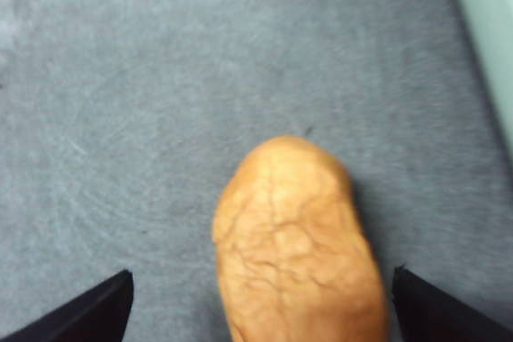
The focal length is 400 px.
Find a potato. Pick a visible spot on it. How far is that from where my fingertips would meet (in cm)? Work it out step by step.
Where the fingertips would meet: at (266, 282), depth ≈ 12.3 cm
Potato: at (301, 280), depth ≈ 11.6 cm
Ahead = object depth - fingertip depth = 11.6 - 12.3 = -0.7 cm
Right of the fingertips ≈ 1.0 cm
Down from the fingertips ≈ -0.2 cm
Straight-line distance = √(ahead² + right² + down²) = √((-0.7)² + 1.0² + (-0.2)²) = 1.2 cm
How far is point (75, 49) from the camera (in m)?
0.19
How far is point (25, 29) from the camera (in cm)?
19.2
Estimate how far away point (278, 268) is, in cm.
11.7
